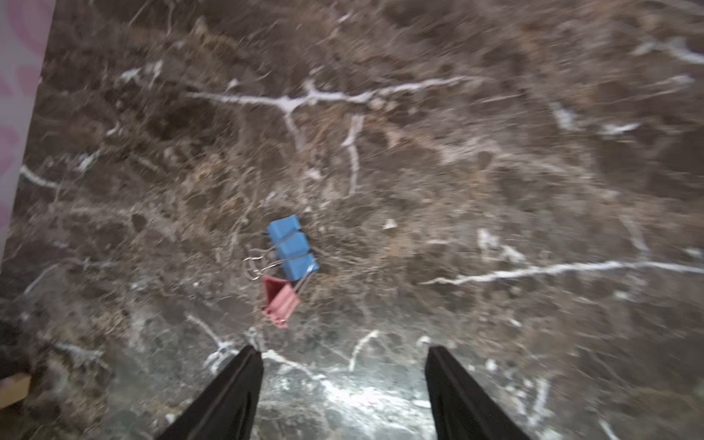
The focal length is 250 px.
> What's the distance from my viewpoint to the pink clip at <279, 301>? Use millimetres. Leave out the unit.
187
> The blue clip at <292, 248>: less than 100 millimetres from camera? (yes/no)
no
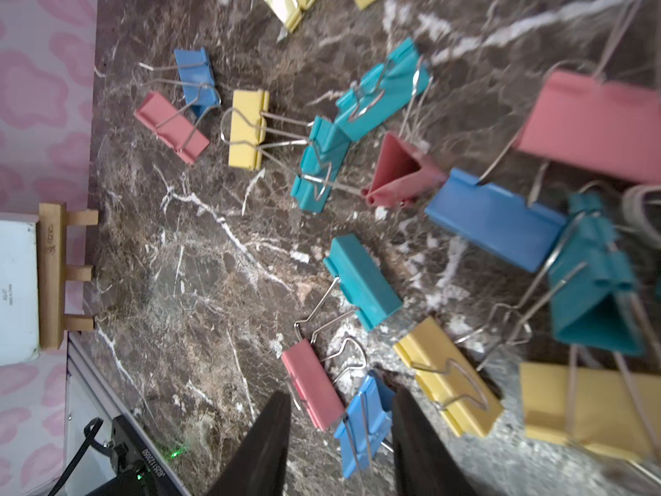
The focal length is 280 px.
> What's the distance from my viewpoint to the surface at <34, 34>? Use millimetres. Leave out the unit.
380
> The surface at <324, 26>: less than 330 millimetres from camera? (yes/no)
yes
